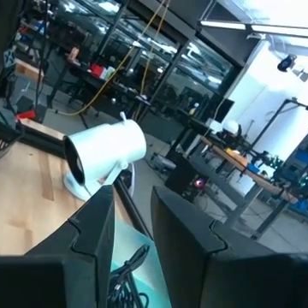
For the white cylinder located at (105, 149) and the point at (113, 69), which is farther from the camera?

The point at (113, 69).

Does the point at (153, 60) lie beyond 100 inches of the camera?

Yep.

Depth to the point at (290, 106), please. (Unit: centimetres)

399.7 centimetres.

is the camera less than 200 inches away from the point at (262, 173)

Yep.

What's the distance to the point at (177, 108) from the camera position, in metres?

4.546 metres.

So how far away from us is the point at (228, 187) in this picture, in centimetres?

326.7 centimetres.

